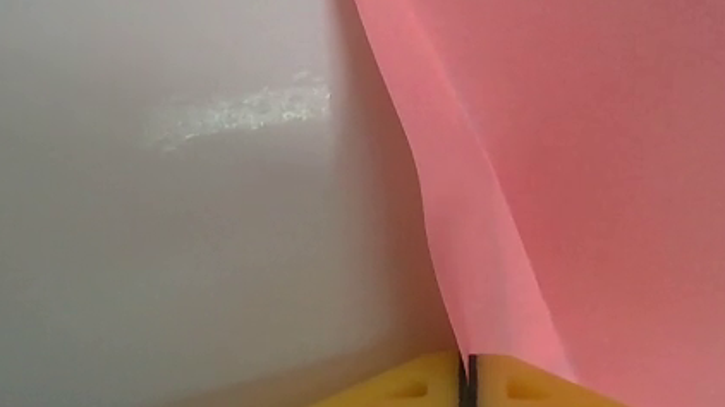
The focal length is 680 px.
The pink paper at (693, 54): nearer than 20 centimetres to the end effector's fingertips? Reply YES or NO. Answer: YES.
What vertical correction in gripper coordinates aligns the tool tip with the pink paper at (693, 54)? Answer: Up: 3.4 centimetres.
